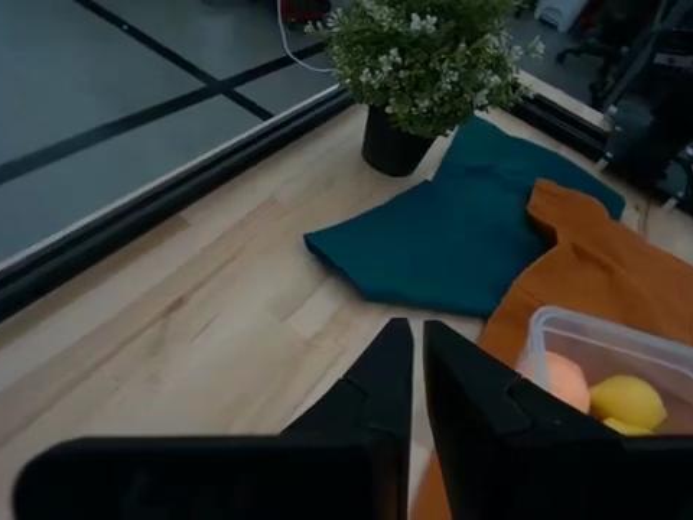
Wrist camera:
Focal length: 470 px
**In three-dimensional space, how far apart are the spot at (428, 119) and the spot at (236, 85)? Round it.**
approx. 209 cm

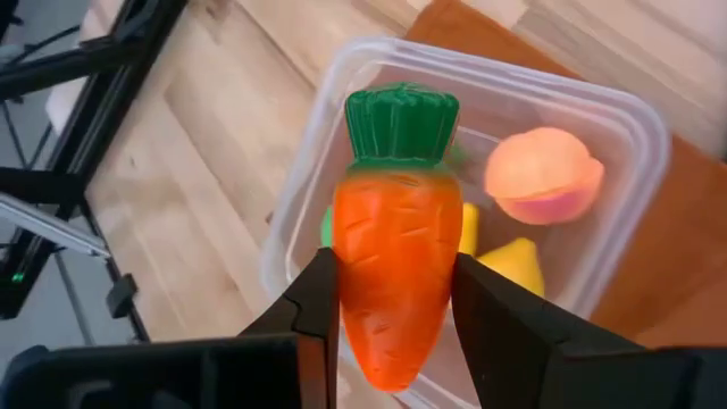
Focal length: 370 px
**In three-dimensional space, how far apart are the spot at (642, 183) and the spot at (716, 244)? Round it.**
approx. 8 cm

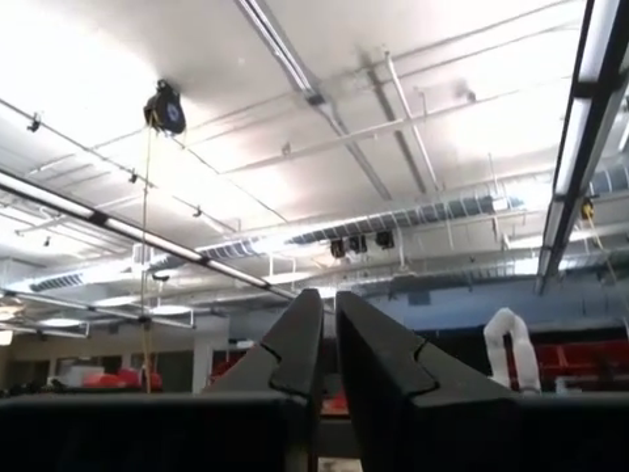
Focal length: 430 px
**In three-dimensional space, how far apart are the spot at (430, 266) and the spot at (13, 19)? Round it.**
approx. 468 cm

